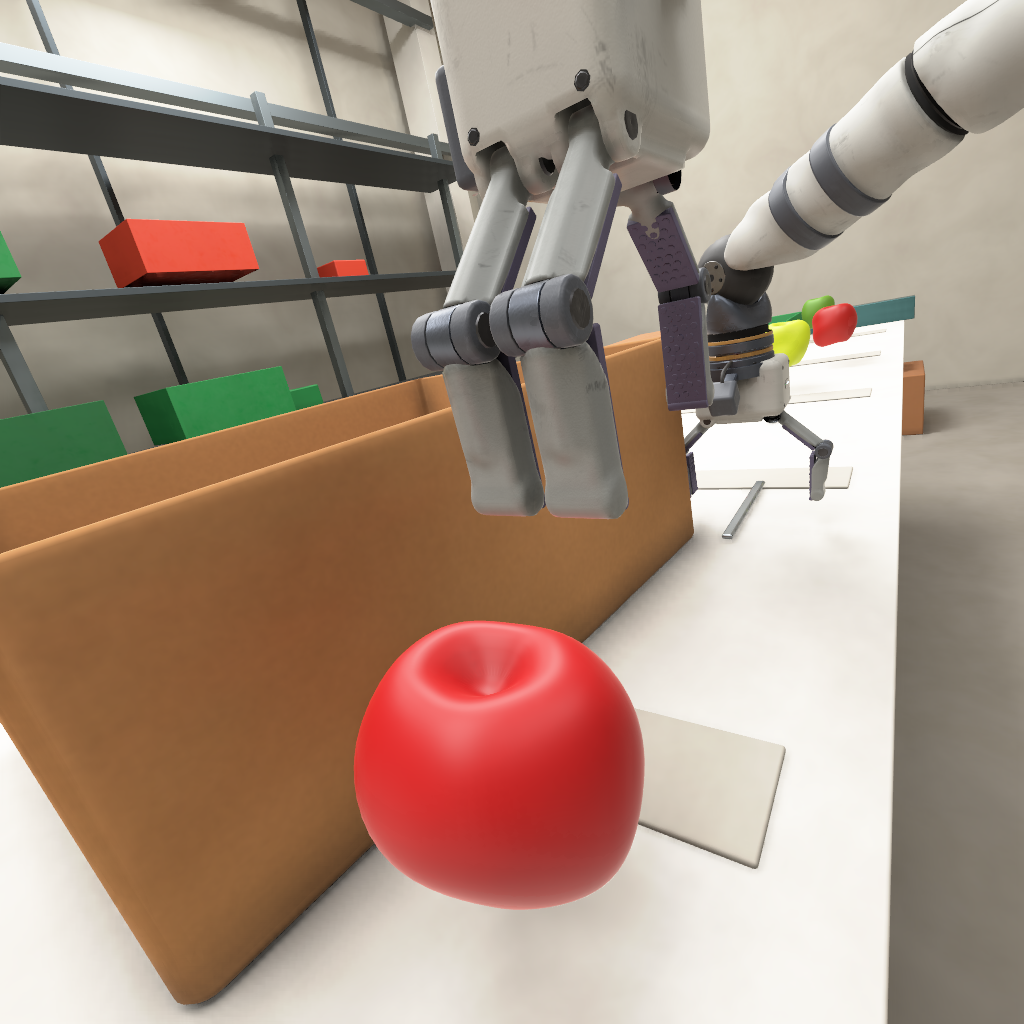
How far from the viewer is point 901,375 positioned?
113.7 cm

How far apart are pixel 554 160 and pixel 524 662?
0.156m

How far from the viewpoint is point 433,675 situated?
0.186m

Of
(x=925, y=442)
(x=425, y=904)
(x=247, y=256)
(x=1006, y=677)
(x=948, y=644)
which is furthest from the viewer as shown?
(x=925, y=442)

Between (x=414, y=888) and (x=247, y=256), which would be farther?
(x=247, y=256)

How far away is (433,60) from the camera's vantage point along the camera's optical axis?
434.2 centimetres

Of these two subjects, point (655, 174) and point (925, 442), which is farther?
point (925, 442)

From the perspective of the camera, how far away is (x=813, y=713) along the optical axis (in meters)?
0.326

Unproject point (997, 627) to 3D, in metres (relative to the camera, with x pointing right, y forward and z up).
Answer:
(1.349, 1.475, -0.321)

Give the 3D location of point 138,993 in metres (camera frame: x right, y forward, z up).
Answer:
(-0.177, 0.252, -0.229)

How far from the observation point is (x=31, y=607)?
0.609ft

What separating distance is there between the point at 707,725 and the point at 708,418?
327 millimetres

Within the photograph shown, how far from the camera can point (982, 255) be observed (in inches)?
140.02

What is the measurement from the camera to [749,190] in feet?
13.559

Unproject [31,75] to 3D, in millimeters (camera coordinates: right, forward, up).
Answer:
(-2151, 2377, 1954)

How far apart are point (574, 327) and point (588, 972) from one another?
0.256 meters

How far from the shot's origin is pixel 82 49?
110.96 inches

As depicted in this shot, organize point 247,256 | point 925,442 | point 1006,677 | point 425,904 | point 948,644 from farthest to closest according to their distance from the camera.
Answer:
point 925,442
point 247,256
point 948,644
point 1006,677
point 425,904

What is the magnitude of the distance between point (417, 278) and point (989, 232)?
3828mm

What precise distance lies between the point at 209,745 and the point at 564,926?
17.8 centimetres

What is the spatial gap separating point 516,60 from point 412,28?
18.231 feet

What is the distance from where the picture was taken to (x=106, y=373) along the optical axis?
9.614 ft

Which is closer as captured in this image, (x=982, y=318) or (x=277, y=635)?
(x=277, y=635)
